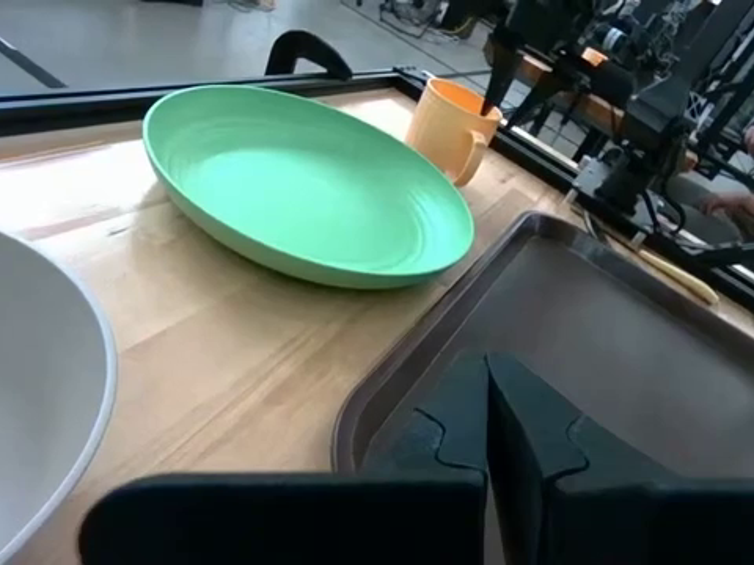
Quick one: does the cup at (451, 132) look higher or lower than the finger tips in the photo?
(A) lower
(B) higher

B

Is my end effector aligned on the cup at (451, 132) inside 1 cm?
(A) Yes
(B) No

B

